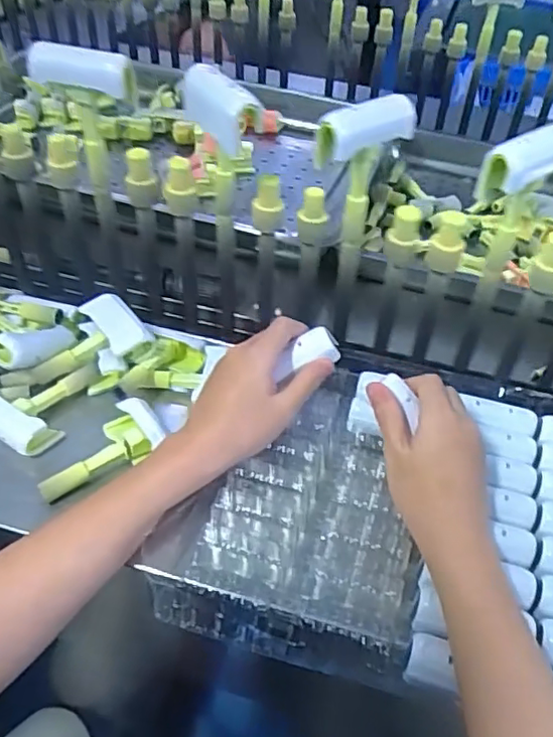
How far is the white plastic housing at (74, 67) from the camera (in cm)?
43.7
